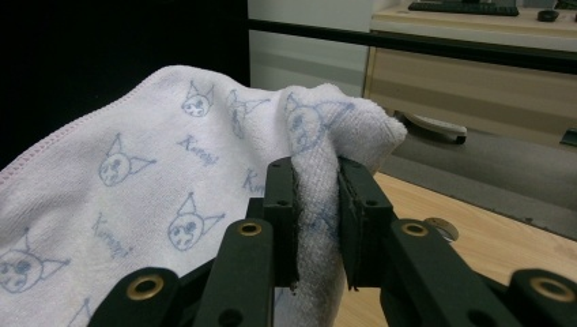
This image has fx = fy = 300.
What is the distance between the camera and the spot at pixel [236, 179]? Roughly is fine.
Approximately 122 millimeters.
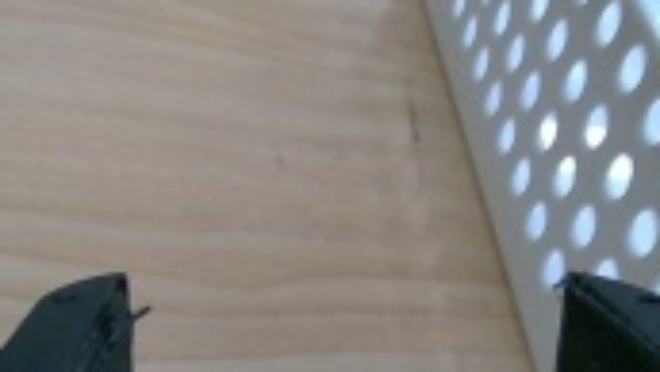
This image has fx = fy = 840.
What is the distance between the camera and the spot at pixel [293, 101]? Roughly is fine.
Approximately 254 millimeters.
